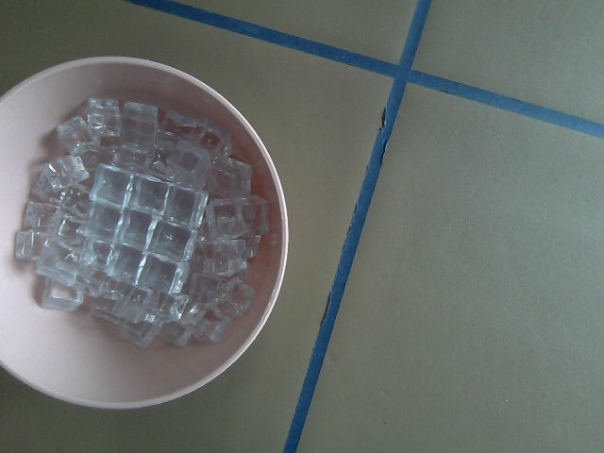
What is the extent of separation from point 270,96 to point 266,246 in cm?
12.2

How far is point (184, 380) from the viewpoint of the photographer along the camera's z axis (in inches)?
10.56

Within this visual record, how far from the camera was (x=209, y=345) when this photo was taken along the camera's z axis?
11.52 inches

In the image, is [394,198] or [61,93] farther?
[394,198]

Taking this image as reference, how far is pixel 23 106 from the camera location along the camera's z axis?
25.9 centimetres

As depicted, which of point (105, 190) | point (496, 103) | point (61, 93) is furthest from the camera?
point (496, 103)

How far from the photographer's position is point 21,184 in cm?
29.6

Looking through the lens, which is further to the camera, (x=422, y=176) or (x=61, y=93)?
(x=422, y=176)

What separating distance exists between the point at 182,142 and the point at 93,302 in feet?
0.422

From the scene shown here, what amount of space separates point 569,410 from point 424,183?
0.210m

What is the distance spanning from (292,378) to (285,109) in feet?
0.689

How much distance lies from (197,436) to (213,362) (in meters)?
0.116

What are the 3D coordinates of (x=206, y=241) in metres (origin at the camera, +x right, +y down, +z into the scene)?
(-0.064, 0.011, 0.288)

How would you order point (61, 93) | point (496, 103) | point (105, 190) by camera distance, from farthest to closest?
point (496, 103), point (105, 190), point (61, 93)

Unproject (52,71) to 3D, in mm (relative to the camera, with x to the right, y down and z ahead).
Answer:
(-142, -87, 247)

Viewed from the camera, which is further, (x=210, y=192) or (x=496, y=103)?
(x=496, y=103)

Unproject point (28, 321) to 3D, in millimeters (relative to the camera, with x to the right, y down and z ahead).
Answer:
(-182, 64, 289)

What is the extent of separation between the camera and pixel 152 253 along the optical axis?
29.1 cm

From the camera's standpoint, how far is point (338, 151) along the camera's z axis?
0.337 m

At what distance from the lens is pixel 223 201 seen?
0.928ft

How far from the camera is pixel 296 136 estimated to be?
0.338 m

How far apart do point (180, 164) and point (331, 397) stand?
21.1 cm

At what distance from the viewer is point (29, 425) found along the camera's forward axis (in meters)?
0.348
